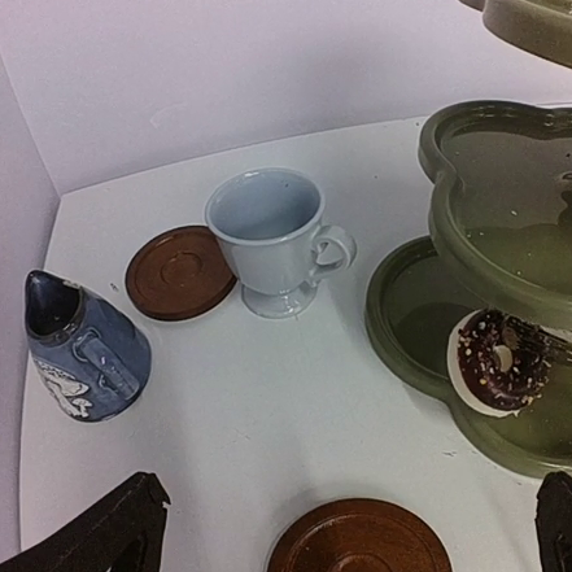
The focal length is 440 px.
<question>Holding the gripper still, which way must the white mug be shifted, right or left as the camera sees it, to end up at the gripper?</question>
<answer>Right.</answer>
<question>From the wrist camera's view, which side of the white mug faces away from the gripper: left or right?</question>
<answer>Left.</answer>
